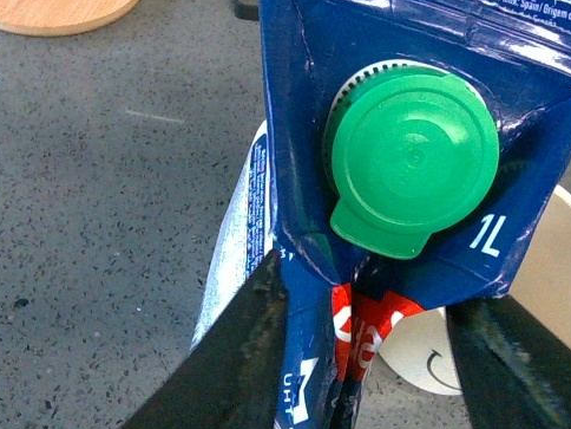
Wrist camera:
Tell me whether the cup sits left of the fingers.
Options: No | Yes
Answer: No
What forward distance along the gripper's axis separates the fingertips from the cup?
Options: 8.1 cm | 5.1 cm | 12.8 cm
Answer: 8.1 cm
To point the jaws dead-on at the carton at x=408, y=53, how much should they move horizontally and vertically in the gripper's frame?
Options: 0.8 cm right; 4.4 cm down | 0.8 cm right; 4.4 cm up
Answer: 0.8 cm right; 4.4 cm up
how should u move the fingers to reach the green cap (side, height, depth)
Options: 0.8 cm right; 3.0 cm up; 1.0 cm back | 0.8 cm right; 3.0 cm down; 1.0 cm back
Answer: 0.8 cm right; 3.0 cm up; 1.0 cm back
